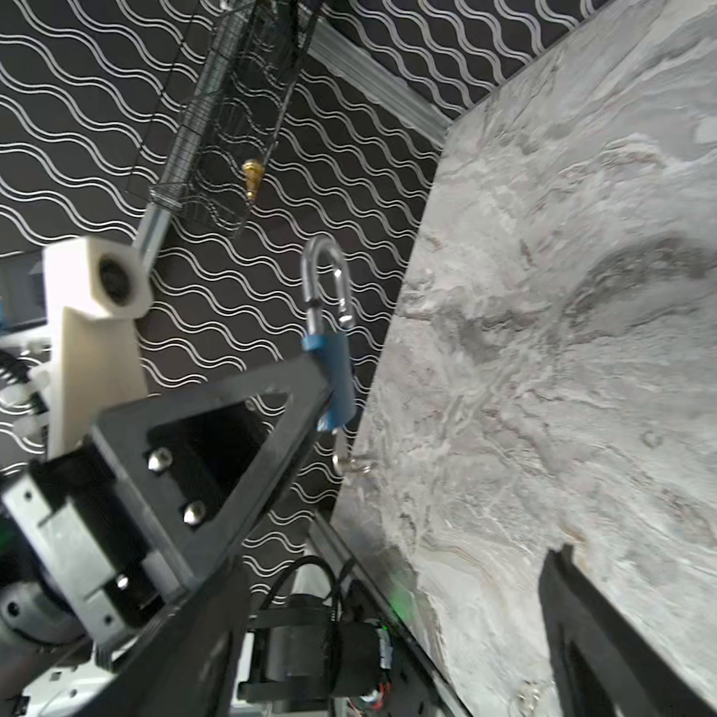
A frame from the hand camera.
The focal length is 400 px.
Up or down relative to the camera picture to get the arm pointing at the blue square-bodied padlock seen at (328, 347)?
Shift up, then it points at the blue square-bodied padlock.
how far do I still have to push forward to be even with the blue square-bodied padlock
Approximately 7 cm.
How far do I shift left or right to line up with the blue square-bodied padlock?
Probably 2 cm to the left.
